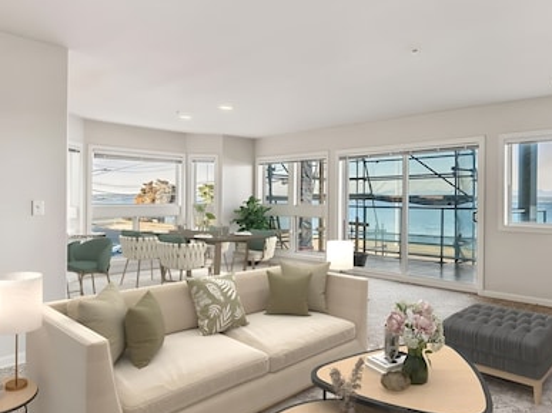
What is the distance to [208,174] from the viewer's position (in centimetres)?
873

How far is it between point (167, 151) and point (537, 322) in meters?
6.98

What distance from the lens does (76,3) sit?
9.53 ft

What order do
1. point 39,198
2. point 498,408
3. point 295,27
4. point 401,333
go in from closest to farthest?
1. point 401,333
2. point 498,408
3. point 295,27
4. point 39,198

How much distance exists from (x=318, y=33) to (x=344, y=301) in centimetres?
213

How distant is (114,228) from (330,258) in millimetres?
5358

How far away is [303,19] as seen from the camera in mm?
2938

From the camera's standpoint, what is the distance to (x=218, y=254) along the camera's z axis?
5719 millimetres

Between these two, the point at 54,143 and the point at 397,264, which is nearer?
the point at 54,143

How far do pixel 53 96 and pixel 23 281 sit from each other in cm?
205

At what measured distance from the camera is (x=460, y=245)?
587cm

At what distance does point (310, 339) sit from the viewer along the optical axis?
2.86m

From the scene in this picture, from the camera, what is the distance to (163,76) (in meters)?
4.56

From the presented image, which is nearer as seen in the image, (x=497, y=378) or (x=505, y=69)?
(x=497, y=378)

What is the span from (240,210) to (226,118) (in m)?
2.31

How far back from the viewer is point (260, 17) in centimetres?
296

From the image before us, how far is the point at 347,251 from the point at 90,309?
2.05m

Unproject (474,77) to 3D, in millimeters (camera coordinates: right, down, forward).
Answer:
(2076, -1351, 4065)

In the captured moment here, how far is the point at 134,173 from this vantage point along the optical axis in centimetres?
811

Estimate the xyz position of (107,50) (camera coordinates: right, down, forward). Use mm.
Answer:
(-1436, -1364, 3808)

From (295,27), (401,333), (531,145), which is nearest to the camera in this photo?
(401,333)

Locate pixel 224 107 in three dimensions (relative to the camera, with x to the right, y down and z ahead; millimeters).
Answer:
(-692, -1405, 5971)

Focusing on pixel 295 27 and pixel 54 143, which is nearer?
pixel 295 27
